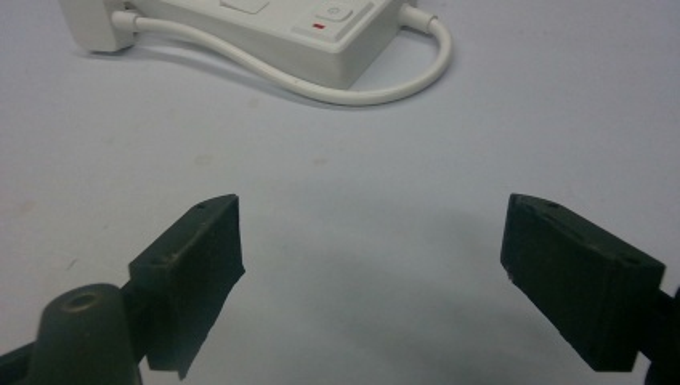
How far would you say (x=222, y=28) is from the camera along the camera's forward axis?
200 mm

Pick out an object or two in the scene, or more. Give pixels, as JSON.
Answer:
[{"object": "rocker switch", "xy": [337, 15]}]

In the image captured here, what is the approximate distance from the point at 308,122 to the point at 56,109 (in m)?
0.157

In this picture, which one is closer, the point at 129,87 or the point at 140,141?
the point at 140,141

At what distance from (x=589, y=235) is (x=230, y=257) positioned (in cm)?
8.1

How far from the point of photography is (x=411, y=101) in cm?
17.5

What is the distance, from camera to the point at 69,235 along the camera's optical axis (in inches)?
6.06

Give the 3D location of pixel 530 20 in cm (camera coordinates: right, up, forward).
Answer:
(11.1, 10.0, 20.0)

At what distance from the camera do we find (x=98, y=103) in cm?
20.5

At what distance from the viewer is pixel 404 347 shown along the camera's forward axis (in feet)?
0.374

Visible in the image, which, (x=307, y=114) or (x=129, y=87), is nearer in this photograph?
(x=307, y=114)

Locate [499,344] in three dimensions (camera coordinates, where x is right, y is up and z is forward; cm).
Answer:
(5.2, -4.9, 11.1)

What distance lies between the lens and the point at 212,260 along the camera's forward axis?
7.9 cm

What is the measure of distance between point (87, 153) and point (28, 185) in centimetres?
3.1

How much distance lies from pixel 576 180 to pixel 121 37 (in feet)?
0.877

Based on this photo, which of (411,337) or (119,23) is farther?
(119,23)

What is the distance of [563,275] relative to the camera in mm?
74

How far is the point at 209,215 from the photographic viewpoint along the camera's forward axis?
0.268 ft
